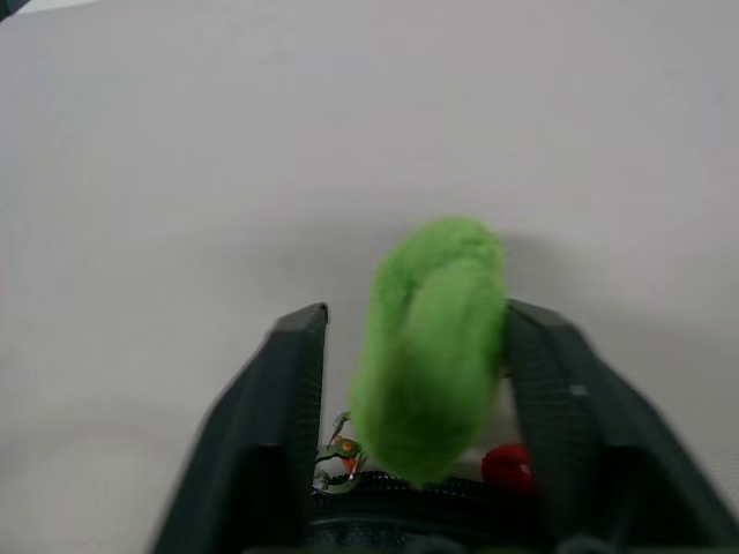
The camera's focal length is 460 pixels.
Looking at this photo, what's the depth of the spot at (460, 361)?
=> Around 8.7 centimeters.
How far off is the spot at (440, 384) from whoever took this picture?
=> Around 8.7 centimeters.
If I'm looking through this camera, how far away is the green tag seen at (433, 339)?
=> Around 8.9 centimeters.
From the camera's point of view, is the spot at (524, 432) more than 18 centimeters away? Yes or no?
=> No.
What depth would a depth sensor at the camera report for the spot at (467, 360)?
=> Around 8.8 centimeters.
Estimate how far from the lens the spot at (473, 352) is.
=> Around 8.8 centimeters.
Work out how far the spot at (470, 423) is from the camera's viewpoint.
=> Around 8.8 centimeters.
